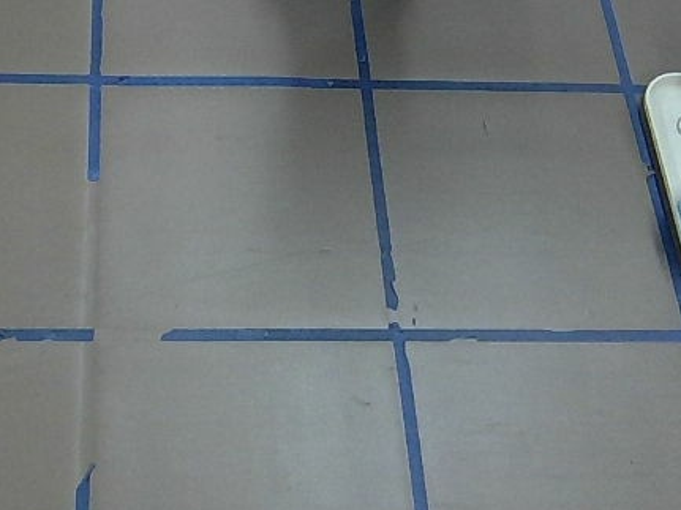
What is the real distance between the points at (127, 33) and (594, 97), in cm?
42.4
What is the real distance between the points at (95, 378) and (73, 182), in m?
0.170
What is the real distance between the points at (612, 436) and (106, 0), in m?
0.562
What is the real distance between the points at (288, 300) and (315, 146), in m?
0.148
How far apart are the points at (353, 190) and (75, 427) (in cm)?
30.6
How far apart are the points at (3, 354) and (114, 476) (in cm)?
12.6
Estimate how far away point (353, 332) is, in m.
0.864
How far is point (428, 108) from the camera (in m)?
0.971
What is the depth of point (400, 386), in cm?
83.9
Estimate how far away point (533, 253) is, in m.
0.905
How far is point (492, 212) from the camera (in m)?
0.916
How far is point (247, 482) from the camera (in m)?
0.802
